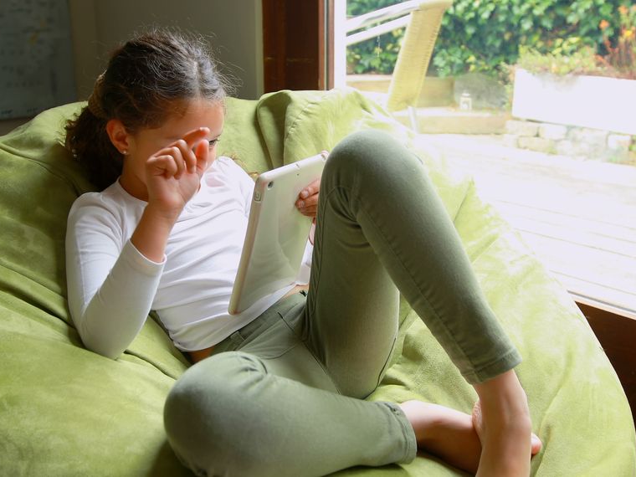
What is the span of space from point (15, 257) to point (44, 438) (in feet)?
1.33

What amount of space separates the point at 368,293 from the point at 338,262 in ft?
0.21

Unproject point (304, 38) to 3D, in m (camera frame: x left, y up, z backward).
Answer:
(0.04, 0.57, -2.02)

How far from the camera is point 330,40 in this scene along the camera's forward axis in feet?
6.60

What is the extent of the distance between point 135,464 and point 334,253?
0.40 meters

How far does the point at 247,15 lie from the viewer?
2.07 metres

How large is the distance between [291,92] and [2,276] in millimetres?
780

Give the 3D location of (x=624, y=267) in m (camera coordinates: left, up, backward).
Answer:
(-0.70, -0.07, -1.65)

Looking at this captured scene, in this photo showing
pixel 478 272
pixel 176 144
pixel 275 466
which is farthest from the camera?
pixel 478 272

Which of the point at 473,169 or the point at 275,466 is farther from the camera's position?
the point at 473,169

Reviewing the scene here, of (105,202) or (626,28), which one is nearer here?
(105,202)

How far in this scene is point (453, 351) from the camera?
942 millimetres

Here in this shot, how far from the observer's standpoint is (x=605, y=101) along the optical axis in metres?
1.59

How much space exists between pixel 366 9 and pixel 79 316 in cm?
129

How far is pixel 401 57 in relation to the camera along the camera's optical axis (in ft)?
6.37

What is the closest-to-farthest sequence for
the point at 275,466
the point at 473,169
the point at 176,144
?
the point at 275,466
the point at 176,144
the point at 473,169

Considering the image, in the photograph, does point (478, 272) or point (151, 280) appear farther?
point (478, 272)

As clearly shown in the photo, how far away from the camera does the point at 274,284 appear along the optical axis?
1.19 meters

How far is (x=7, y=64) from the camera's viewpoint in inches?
93.8

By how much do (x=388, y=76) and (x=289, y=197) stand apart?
1.02 metres

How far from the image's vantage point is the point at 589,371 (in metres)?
1.21

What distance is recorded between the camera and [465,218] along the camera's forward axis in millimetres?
1486

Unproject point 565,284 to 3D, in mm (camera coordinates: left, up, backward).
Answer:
(-601, -111, -1764)
